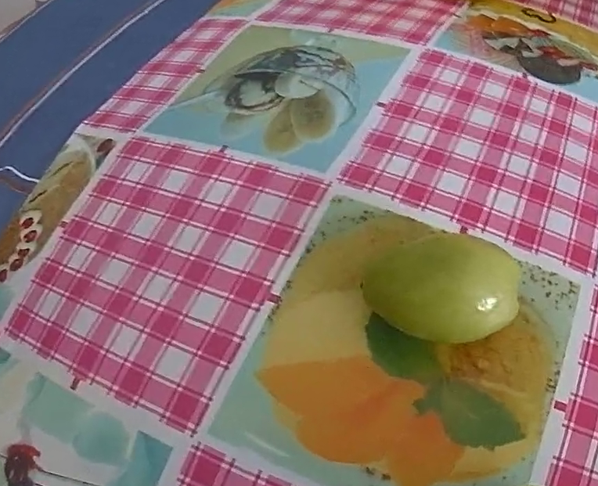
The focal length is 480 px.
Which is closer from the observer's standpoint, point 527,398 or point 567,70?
point 527,398

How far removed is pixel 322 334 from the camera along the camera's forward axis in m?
0.17

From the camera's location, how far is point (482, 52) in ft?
0.88

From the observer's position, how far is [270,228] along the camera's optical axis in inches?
8.13

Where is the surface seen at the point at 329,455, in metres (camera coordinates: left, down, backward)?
(-0.009, 0.070, -0.149)

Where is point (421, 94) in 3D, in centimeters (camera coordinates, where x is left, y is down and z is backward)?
(-6.2, -8.3, -24.8)

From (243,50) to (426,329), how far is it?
22.3 centimetres

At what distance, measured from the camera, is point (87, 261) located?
0.21m

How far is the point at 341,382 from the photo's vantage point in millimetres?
164

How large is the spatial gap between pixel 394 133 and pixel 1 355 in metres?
0.21

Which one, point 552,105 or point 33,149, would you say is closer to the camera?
point 552,105

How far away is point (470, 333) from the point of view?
14.7 centimetres

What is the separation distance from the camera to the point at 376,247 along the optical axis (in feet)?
0.64

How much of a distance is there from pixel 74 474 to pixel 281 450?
8.4cm

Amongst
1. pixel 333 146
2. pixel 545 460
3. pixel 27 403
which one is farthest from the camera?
pixel 333 146

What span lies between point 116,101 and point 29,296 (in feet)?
0.44

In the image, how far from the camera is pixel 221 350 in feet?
0.58

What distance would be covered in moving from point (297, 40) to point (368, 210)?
0.488ft

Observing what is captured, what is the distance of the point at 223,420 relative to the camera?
161 mm

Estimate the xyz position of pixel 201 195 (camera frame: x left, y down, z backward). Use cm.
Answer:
(4.6, -2.4, -22.3)

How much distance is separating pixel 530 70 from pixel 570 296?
15.6 cm

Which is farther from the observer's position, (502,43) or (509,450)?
(502,43)

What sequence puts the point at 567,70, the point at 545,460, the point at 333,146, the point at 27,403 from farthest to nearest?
1. the point at 567,70
2. the point at 333,146
3. the point at 27,403
4. the point at 545,460
